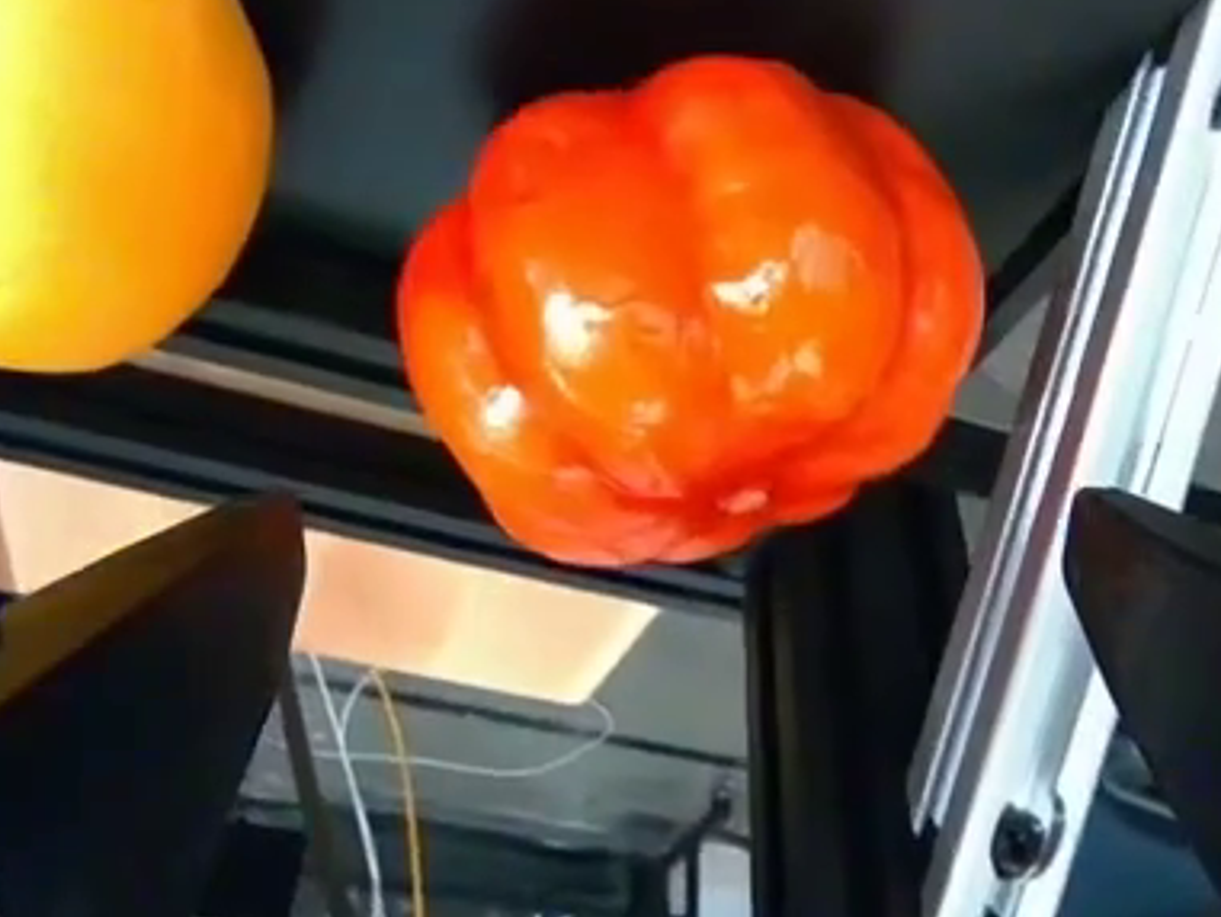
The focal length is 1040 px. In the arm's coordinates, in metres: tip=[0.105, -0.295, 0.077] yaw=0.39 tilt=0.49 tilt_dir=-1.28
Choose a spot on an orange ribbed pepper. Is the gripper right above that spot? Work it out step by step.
Orange ribbed pepper: at (693, 306)
Where the gripper would land: (697, 360)
Gap right in the picture ≈ -0.001 m
Gap up in the picture ≈ 0.004 m
Picture right, in the arm's axes = (cos(yaw), sin(yaw)) = (cos(0.39), sin(0.39)) = (0.925, 0.380)
Picture up, in the arm's axes = (-sin(yaw), cos(yaw)) = (-0.380, 0.925)
Move = gap right × picture right + gap up × picture up = -0.001 × (0.925, 0.380) + 0.004 × (-0.380, 0.925) = (-0.002, 0.003) m
Goal = tip + move = (0.105, -0.295) + (-0.002, 0.003) = (0.103, -0.292) m
Distance to move = √((-0.002)² + 0.003²) = 0.004 m
Lined up (within 0.02 m)? 0.004 < 0.02, so yes
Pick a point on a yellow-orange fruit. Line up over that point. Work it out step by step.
Yellow-orange fruit: at (30, 110)
Where the gripper would land: (697, 360)
Gap right in the picture ≈ -0.080 m
Gap up in the picture ≈ 0.023 m
Picture right, in the arm's axes = (cos(yaw), sin(yaw)) = (cos(0.39), sin(0.39)) = (0.925, 0.380)
Picture up, in the arm's axes = (-sin(yaw), cos(yaw)) = (-0.380, 0.925)
Move = gap right × picture right + gap up × picture up = -0.080 × (0.925, 0.380) + 0.023 × (-0.380, 0.925) = (-0.083, -0.009) m
Goal = tip + move = (0.105, -0.295) + (-0.083, -0.009) = (0.022, -0.304) m
Distance to move = √((-0.083)² + (-0.009)²) = 0.083 m
Lined up already (within 0.02 m)? 0.083 ≥ 0.02, so no
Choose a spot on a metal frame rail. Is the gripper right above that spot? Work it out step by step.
Metal frame rail: at (1110, 421)
Where the gripper would land: (697, 360)
Gap right in the picture ≈ 0.058 m
Gap up in the picture ≈ -0.019 m
Picture right, in the arm's axes = (cos(yaw), sin(yaw)) = (cos(0.39), sin(0.39)) = (0.925, 0.380)
Picture up, in the arm's axes = (-sin(yaw), cos(yaw)) = (-0.380, 0.925)
Move = gap right × picture right + gap up × picture up = 0.058 × (0.925, 0.380) + (-0.019) × (-0.380, 0.925) = (0.061, 0.004) m
Goal = tip + move = (0.105, -0.295) + (0.061, 0.004) = (0.166, -0.291) m
Distance to move = √(0.061² + 0.004²) = 0.061 m
Lined up (within 0.02 m)? 0.061 ≥ 0.02, so no
